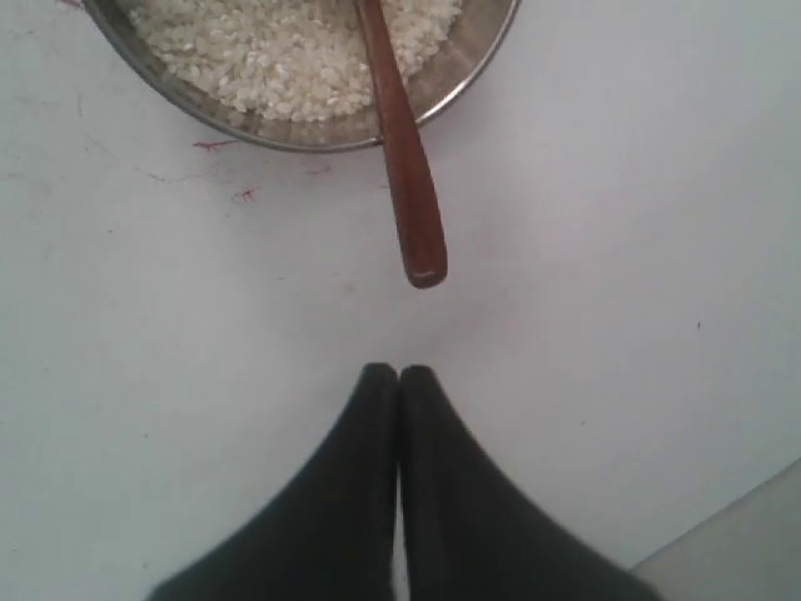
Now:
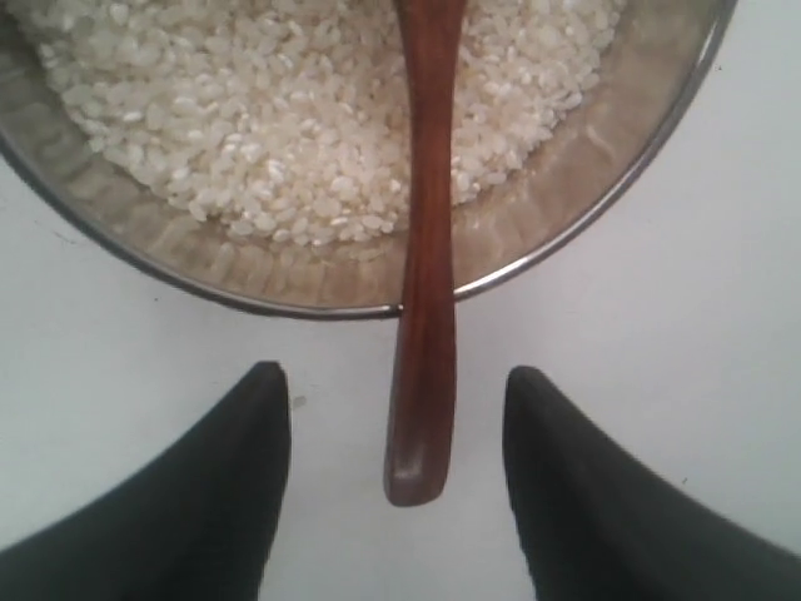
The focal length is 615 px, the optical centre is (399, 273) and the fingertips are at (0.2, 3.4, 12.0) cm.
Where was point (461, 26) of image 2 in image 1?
out of view
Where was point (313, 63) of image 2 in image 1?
out of view
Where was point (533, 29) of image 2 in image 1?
out of view
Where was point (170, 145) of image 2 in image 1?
[214, 63]
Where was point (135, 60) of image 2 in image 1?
[183, 10]
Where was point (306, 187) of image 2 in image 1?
[304, 79]
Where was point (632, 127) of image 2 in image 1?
out of view
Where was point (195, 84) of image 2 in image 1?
[220, 21]
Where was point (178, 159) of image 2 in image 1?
[220, 72]
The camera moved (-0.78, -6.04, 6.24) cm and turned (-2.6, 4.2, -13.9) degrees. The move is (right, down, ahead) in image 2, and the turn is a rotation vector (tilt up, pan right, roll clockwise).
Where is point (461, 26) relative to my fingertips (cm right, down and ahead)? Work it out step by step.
Match in image 1: out of view, so can't triangulate
Estimated depth ≈ 12.5 cm
Right of the camera = (x - centre x) · depth / focal length = (461 - 399) · 12.5 / 615 = 1.3 cm
Down from the camera = (y - centre y) · depth / focal length = (26 - 273) · 12.5 / 615 = -5.0 cm
From the fingertips = (right, down, depth) - fingertips = (1.3, -5.0, 12.5) - (0.2, 3.4, 12.0) = (1.1, -8.4, 0.5) cm
Would closing now pinch that exact spot? no
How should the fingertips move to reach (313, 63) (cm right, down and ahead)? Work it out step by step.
Match in image 1: out of view, so can't triangulate
Estimated depth ≈ 13.0 cm
Right of the camera = (x - centre x) · depth / focal length = (313 - 399) · 13.0 / 615 = -1.8 cm
Down from the camera = (y - centre y) · depth / focal length = (63 - 273) · 13.0 / 615 = -4.4 cm
From the fingertips = (right, down, depth) - fingertips = (-1.8, -4.4, 13.0) - (0.2, 3.4, 12.0) = (-2.0, -7.8, 1.0) cm
Would closing now pinch that exact spot? no
